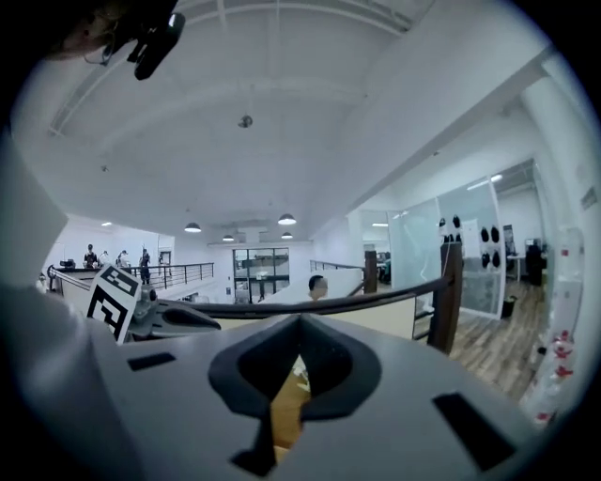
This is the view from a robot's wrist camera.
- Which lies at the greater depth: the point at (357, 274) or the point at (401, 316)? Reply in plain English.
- The more distant is the point at (357, 274).
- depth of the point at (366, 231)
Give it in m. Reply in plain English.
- 3.62 m, roughly.
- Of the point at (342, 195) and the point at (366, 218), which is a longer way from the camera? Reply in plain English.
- The more distant is the point at (366, 218).
